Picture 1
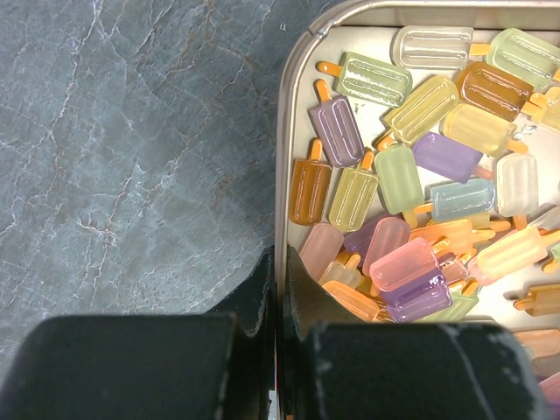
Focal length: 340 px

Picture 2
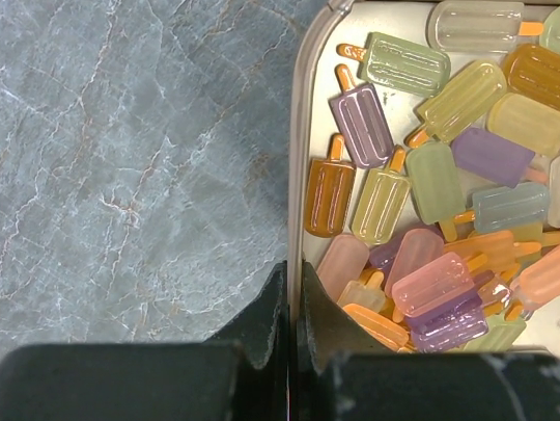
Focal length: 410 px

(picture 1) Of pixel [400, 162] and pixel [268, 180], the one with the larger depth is pixel [268, 180].
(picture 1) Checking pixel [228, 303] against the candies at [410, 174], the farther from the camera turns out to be the candies at [410, 174].
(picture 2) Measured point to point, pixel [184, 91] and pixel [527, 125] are 13.9 cm apart.
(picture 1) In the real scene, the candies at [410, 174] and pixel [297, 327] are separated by 9.6 cm, point to point.
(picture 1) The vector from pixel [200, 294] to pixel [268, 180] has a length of 8.0 cm.
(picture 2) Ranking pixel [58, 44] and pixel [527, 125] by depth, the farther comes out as pixel [58, 44].
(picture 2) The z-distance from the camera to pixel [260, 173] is 18.5 cm.
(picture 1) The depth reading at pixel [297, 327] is 7.0 cm.
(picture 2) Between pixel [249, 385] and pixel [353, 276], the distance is 13.0 cm.
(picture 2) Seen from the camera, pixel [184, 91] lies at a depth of 18.0 cm.
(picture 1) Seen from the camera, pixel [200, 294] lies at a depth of 19.8 cm.
